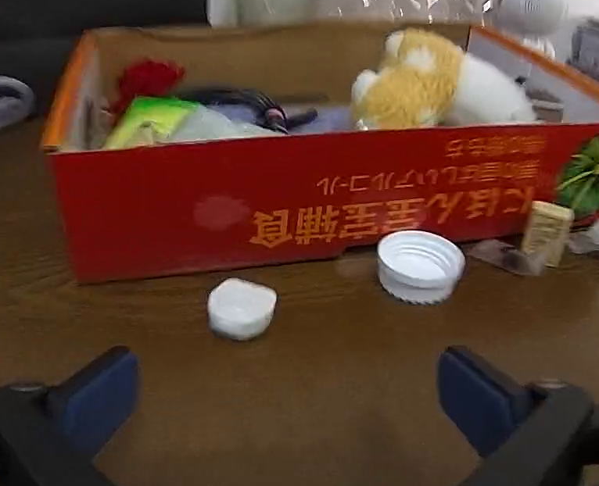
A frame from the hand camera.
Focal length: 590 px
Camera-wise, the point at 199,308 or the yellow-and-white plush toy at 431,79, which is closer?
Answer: The nearer one is the point at 199,308.
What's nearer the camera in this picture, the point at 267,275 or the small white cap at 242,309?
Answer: That's the small white cap at 242,309.
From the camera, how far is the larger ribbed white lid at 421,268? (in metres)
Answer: Looks like 0.273 m.
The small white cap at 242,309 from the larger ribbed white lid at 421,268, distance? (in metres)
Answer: About 0.086 m apart.
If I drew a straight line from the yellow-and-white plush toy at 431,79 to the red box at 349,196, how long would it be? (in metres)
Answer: It's about 0.152 m.
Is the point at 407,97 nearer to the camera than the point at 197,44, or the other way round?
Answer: The point at 407,97 is nearer.
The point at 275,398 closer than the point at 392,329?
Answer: yes
